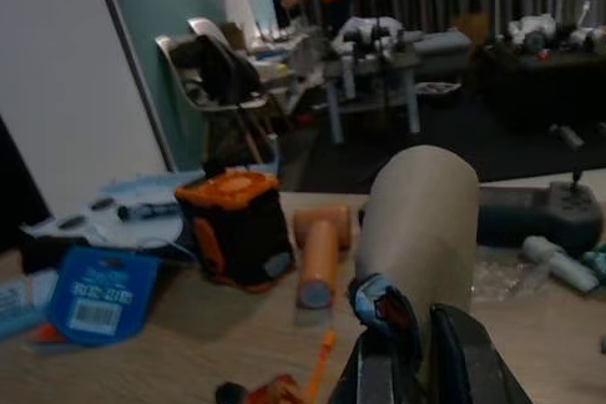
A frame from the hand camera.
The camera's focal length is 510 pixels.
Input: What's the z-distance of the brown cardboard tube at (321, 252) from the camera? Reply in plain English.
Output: The depth at the brown cardboard tube at (321, 252) is 41.7cm.
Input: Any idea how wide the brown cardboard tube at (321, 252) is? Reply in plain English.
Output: To grasp the brown cardboard tube at (321, 252), the gripper must open about 2.6cm.
